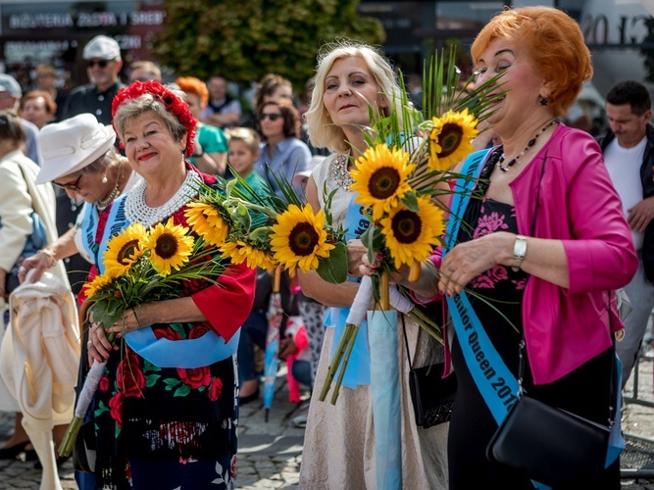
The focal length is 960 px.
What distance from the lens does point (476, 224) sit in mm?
2822

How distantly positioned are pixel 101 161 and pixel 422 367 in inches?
76.8

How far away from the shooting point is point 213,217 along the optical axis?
3.05 metres

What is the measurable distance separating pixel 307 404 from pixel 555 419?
15.4 feet

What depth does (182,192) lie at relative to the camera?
12.3ft

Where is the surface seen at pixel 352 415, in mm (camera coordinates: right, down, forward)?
(98, 656, 3701)

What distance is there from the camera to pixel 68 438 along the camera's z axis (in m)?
3.80

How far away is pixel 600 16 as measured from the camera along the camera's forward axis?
350 inches

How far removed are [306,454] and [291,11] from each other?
1342cm

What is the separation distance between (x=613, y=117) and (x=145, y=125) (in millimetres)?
3307

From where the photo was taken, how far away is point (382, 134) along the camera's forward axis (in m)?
2.78

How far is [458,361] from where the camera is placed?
2895mm

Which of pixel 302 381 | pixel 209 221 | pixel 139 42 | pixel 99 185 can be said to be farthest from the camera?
pixel 139 42

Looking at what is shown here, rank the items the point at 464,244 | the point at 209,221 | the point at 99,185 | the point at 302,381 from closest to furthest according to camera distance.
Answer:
1. the point at 464,244
2. the point at 209,221
3. the point at 99,185
4. the point at 302,381

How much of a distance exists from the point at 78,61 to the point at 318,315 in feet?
31.0

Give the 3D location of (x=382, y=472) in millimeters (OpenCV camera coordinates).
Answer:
(177, 720, 3034)

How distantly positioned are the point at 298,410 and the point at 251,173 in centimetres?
184

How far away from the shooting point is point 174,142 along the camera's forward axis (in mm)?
3809

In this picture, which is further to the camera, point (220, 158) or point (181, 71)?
point (181, 71)

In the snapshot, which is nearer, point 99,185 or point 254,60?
point 99,185

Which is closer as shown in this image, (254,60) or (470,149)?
(470,149)

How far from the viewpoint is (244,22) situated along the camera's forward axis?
16464mm

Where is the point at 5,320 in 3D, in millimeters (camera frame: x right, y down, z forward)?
(-2058, 486, 6109)
